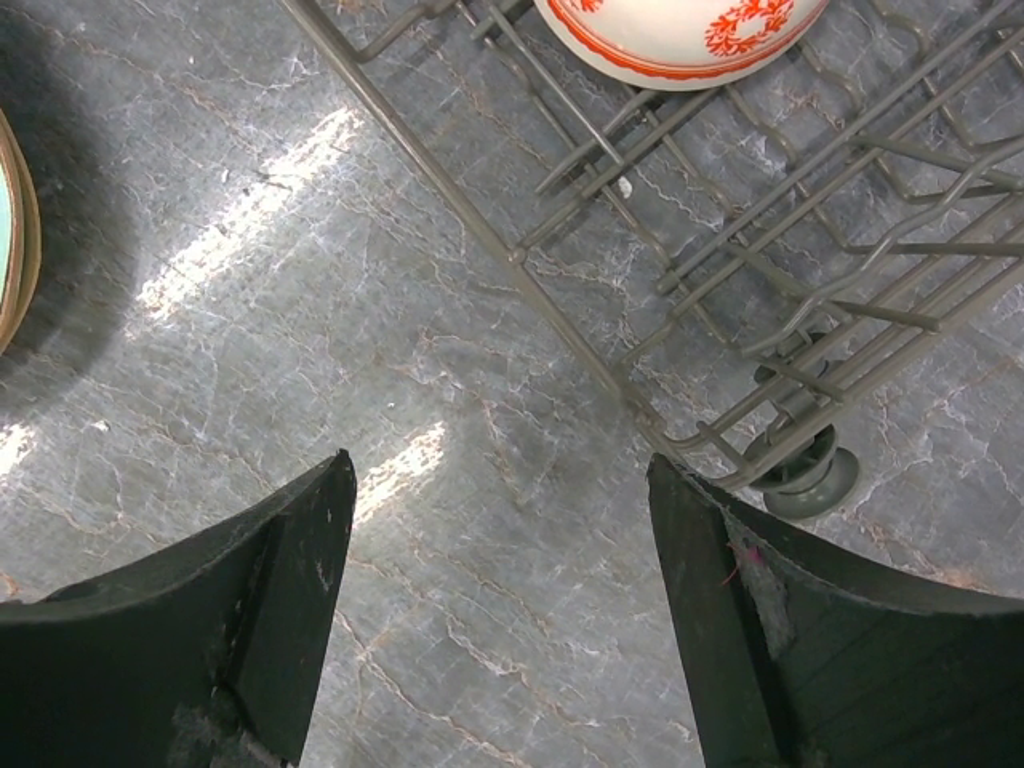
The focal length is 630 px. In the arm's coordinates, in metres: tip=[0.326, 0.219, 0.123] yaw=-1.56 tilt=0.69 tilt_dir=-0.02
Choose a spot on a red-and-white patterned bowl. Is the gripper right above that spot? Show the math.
Red-and-white patterned bowl: pixel (652, 44)
Going straight down, the gripper lands at: (496, 388)
Gap right in the picture ≈ 0.050 m
Gap up in the picture ≈ 0.117 m
Picture right, in the arm's axes = (cos(yaw), sin(yaw)) = (cos(-1.56), sin(-1.56)) = (0.011, -1.000)
Picture up, in the arm's axes = (-sin(yaw), cos(yaw)) = (1.000, 0.011)
Move = gap right · picture right + gap up · picture up = 0.050 · (0.011, -1.000) + 0.117 · (1.000, 0.011) = (0.118, -0.049) m
Target = tip + move = (0.326, 0.219) + (0.118, -0.049) = (0.444, 0.170) m
Distance to move = √(0.118² + (-0.049)²) = 0.128 m
Lined up (within 0.02 m)? 0.128 ≥ 0.02, so no
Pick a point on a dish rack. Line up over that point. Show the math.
Dish rack: pixel (872, 224)
Going straight down, the gripper lands at: (496, 388)
Gap right in the picture ≈ 0.150 m
Gap up in the picture ≈ 0.064 m
Picture right, in the arm's axes = (cos(yaw), sin(yaw)) = (cos(-1.56), sin(-1.56)) = (0.011, -1.000)
Picture up, in the arm's axes = (-sin(yaw), cos(yaw)) = (1.000, 0.011)
Move = gap right · picture right + gap up · picture up = 0.150 · (0.011, -1.000) + 0.064 · (1.000, 0.011) = (0.066, -0.149) m
Target = tip + move = (0.326, 0.219) + (0.066, -0.149) = (0.392, 0.070) m
Distance to move = √(0.066² + (-0.149)²) = 0.163 m
Already lined up (within 0.02 m)? 0.163 ≥ 0.02, so no
